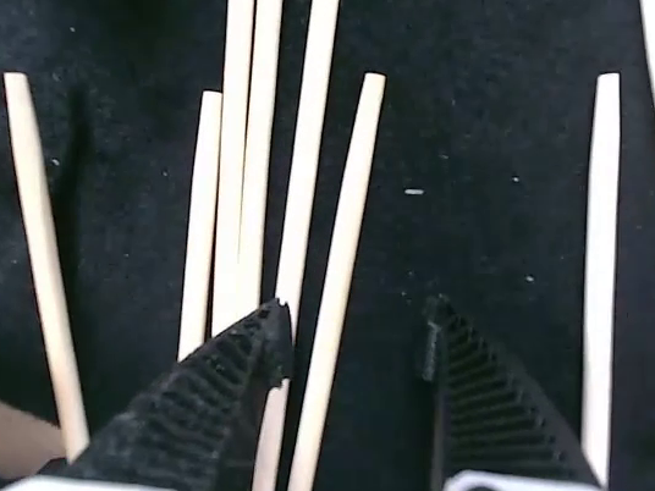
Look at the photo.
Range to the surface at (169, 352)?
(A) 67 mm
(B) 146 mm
B

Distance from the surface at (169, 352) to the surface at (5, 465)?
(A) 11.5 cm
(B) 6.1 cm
B

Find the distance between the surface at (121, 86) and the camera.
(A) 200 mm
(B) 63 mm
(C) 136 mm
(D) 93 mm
C

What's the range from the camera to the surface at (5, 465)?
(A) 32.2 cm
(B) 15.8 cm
B

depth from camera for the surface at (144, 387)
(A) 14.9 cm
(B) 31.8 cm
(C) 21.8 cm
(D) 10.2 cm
A

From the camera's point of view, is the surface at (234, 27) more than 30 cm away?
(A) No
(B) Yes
A

